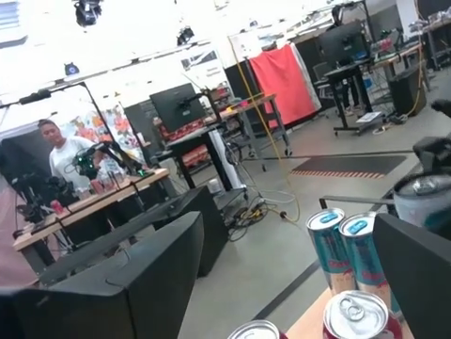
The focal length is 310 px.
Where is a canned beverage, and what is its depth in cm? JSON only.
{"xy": [357, 318], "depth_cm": 24.5}
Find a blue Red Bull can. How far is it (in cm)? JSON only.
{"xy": [357, 225], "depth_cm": 35.4}
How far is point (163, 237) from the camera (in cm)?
8.2
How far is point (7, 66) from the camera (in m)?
3.611
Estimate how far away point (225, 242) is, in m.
2.778
